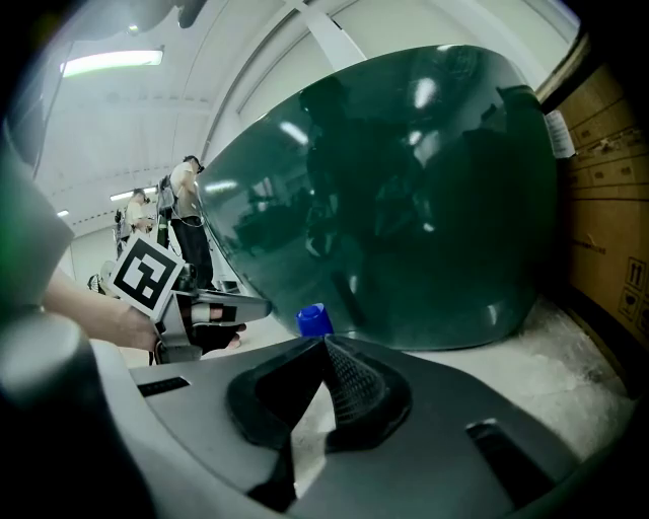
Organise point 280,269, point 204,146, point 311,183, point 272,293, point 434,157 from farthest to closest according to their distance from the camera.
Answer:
1. point 204,146
2. point 272,293
3. point 280,269
4. point 311,183
5. point 434,157

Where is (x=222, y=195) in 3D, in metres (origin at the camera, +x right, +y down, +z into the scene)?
(-0.272, -0.170, 0.344)

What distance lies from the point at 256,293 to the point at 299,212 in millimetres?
356

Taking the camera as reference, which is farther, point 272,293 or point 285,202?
point 272,293

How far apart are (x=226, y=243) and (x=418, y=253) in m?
0.508

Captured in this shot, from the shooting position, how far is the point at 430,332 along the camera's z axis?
24.0 cm

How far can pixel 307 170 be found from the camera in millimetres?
220

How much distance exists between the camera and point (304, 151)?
0.683ft

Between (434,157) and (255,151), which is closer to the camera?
(434,157)

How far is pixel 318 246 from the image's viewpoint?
0.274 meters

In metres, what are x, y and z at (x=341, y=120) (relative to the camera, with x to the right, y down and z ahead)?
(0.022, -0.191, 0.167)

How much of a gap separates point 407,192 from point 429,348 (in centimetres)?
30.4

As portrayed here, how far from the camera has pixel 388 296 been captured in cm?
25.1

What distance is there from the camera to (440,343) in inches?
9.38

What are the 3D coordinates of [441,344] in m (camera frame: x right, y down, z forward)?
(0.231, 0.169, 0.238)

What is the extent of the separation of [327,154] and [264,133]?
0.452ft

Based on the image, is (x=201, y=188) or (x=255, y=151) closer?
(x=255, y=151)

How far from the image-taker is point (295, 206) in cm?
25.9

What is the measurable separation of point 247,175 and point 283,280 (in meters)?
0.252

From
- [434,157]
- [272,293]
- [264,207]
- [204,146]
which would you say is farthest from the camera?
[204,146]

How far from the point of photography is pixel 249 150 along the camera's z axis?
24.8cm

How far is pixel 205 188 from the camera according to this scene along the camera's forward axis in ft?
1.214

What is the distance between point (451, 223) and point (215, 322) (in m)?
0.315
